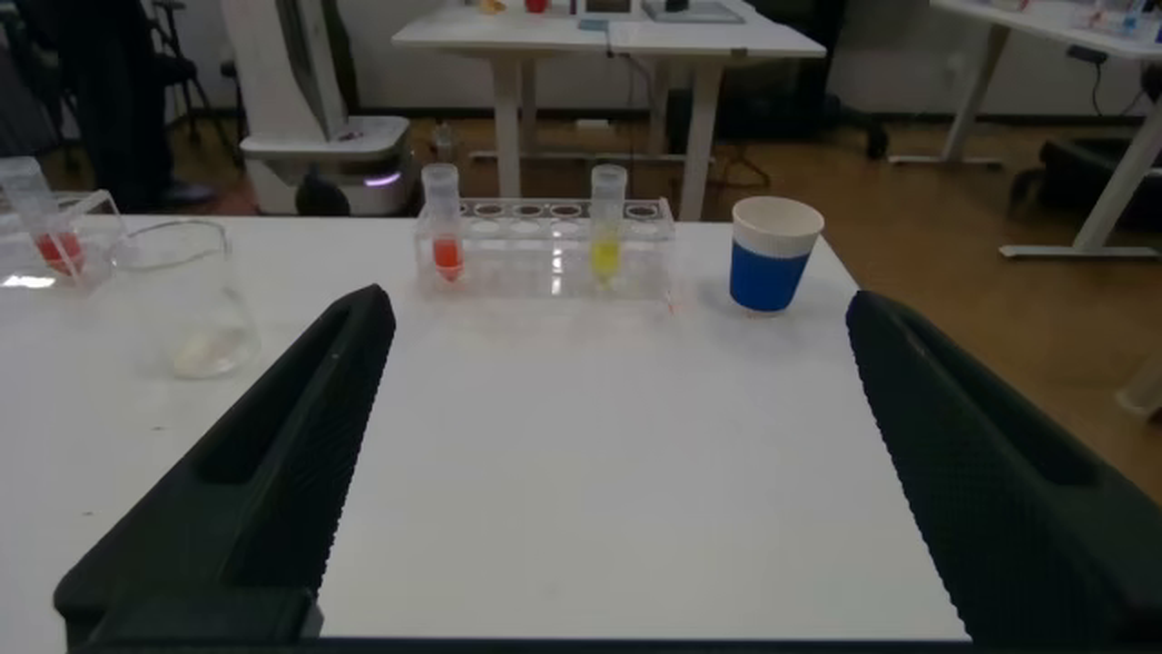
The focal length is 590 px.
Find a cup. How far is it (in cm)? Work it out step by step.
Pixel: (768, 278)
Endpoints: (773, 312), (779, 198)
Size in the image = √((779 - 773)² + (312 - 198)²) = 114 px
Actual size ≈ 10.8 cm
Depth = focal length × actual size / size in the image = 590 × 10.8 / 114 = 55.9 cm
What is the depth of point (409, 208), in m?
2.370
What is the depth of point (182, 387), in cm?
47.1
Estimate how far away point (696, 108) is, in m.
1.772
